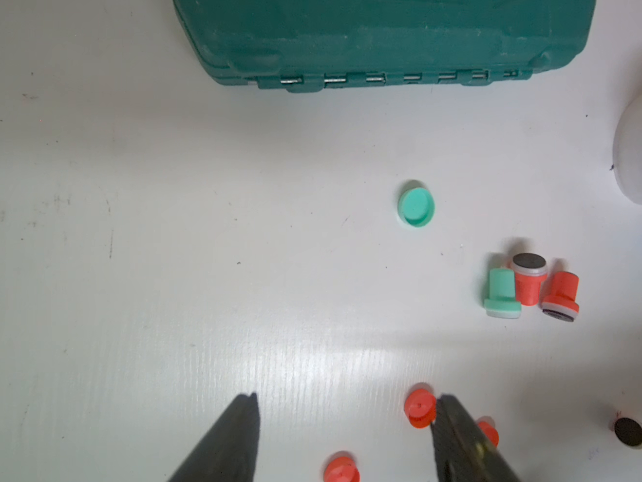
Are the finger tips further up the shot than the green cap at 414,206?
no
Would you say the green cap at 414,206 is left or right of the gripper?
right
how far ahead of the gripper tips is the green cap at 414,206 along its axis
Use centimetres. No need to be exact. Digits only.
15
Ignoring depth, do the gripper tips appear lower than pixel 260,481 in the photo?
no
